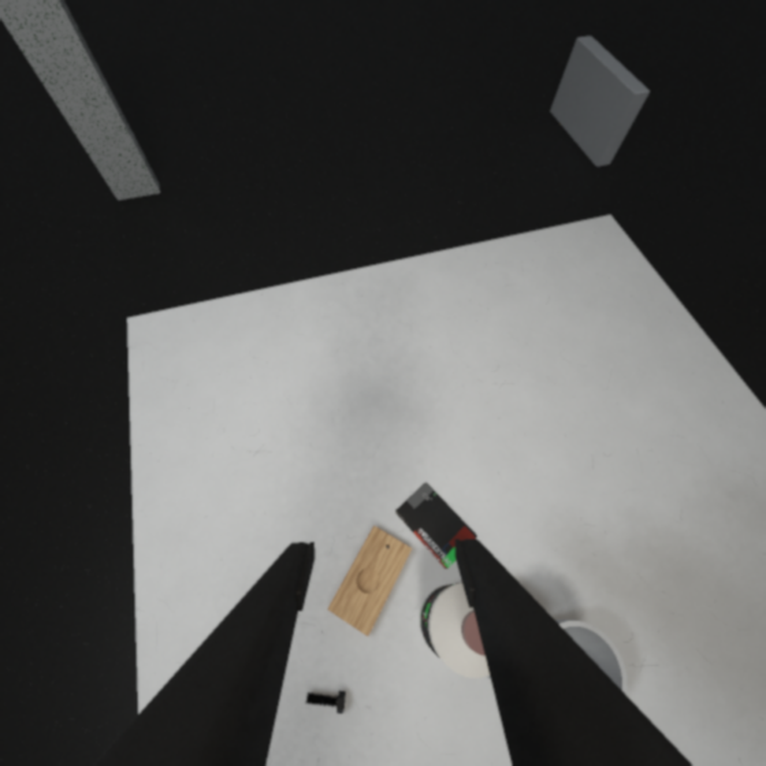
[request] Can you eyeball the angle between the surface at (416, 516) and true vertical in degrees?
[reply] 90 degrees
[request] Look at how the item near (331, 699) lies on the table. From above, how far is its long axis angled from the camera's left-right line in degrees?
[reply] 6 degrees
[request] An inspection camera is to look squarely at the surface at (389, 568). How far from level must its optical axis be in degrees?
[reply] 90 degrees
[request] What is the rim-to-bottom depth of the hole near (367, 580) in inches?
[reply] 0.3 inches
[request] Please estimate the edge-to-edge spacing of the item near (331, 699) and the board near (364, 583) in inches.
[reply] 2.0 inches
